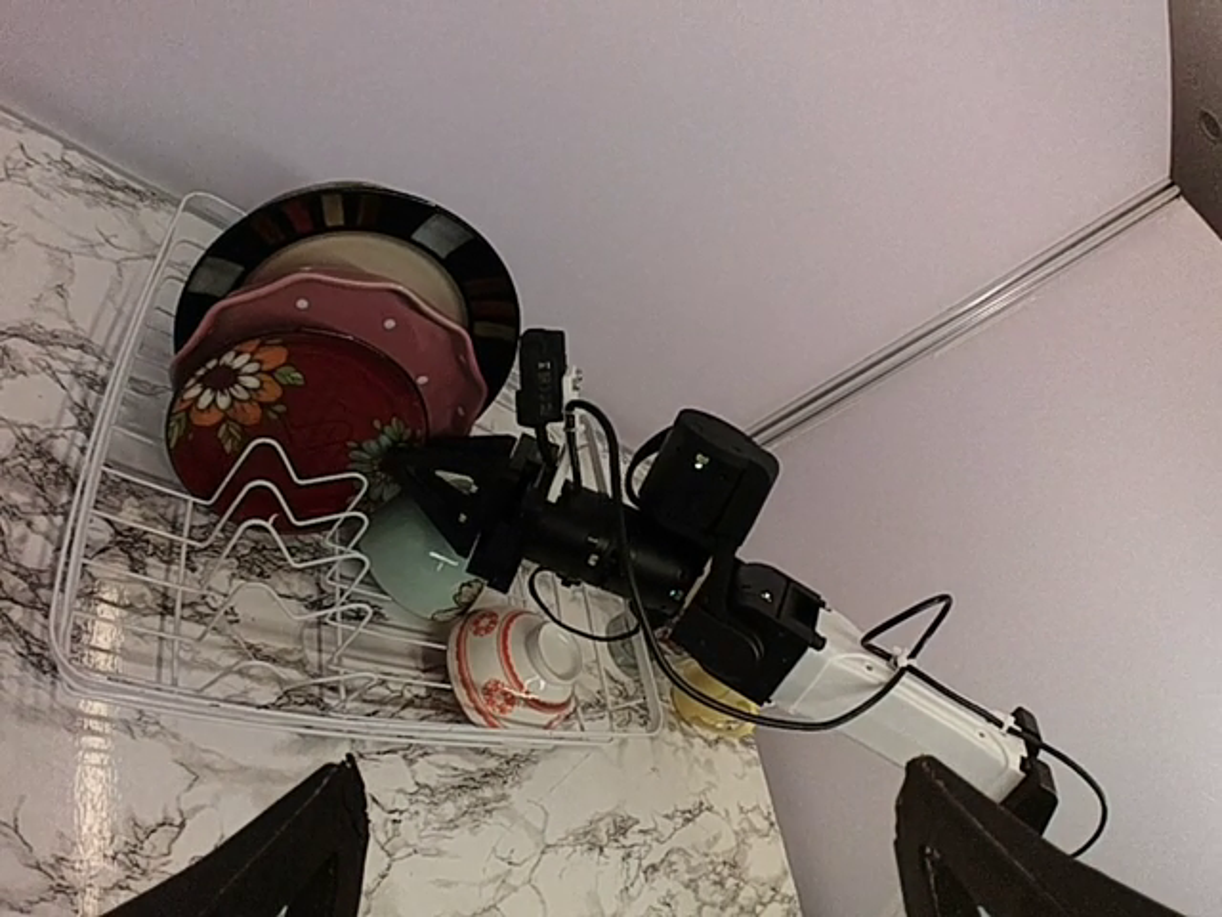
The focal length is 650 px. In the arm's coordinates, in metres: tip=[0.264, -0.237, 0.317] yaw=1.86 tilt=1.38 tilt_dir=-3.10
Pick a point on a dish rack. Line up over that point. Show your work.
Dish rack: pixel (193, 612)
Where the gripper would land: (147, 860)
Offset right in the image ≈ -0.024 m, ignoring height (the point only appears right of the landing spot because of the viewpoint)
Offset up in the image ≈ 0.149 m
Image right, in the arm's axes = (cos(yaw), sin(yaw)) = (cos(1.86), sin(1.86)) = (-0.285, 0.958)
Image up, in the arm's axes = (-sin(yaw), cos(yaw)) = (-0.958, -0.285)
Move = offset right × image right + offset up × image up = -0.024 × (-0.285, 0.958) + 0.149 × (-0.958, -0.285) = (-0.136, -0.065) m
Target = tip + move = (0.264, -0.237) + (-0.136, -0.065) = (0.128, -0.302) m
Distance to move = √((-0.136)² + (-0.065)²) = 0.151 m
Lined up already (within 0.02 m)? 0.151 ≥ 0.02, so no
